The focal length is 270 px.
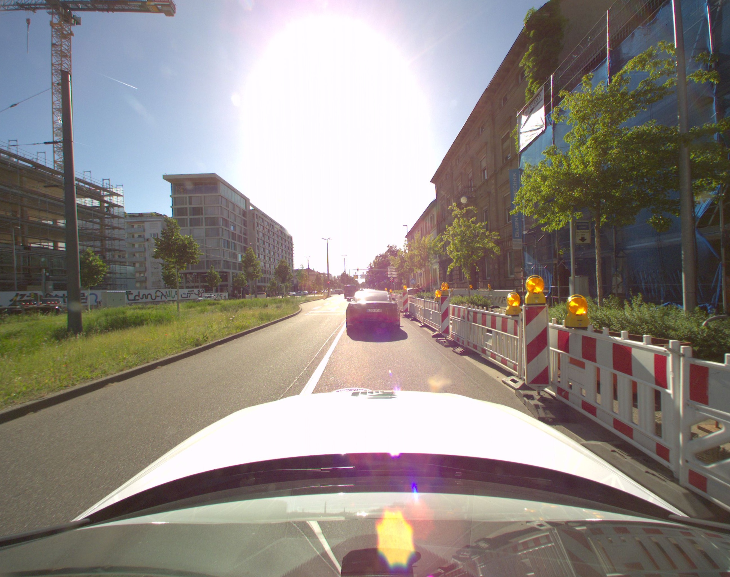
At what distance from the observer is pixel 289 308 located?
1884 cm

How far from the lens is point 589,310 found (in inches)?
259

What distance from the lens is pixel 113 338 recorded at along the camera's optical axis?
7963mm

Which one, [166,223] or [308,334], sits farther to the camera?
[166,223]

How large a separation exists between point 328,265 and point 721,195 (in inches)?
2156

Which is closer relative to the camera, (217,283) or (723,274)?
(723,274)

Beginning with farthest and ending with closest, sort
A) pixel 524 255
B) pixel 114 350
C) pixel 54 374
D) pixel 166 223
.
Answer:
1. pixel 166 223
2. pixel 524 255
3. pixel 114 350
4. pixel 54 374

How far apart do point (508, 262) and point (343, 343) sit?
50.4 ft

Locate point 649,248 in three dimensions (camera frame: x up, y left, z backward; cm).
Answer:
(123, -896, -875)

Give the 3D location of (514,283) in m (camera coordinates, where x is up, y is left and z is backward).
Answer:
(0.24, -9.30, -17.61)

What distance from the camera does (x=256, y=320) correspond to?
11.9m

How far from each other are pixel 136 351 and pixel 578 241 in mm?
12691

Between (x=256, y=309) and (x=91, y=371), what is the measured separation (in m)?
12.3

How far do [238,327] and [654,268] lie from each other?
1321 centimetres

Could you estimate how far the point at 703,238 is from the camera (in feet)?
20.8

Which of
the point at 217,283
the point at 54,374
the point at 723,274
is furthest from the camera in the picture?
the point at 217,283

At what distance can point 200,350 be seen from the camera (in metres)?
6.92

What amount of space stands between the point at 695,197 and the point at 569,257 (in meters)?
4.51

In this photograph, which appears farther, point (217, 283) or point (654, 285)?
point (217, 283)

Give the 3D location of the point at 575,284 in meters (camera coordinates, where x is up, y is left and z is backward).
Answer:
(0.08, -6.41, -8.54)

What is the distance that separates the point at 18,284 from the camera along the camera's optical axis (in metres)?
35.9

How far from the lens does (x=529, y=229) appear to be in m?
13.3

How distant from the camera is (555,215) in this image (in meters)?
7.92
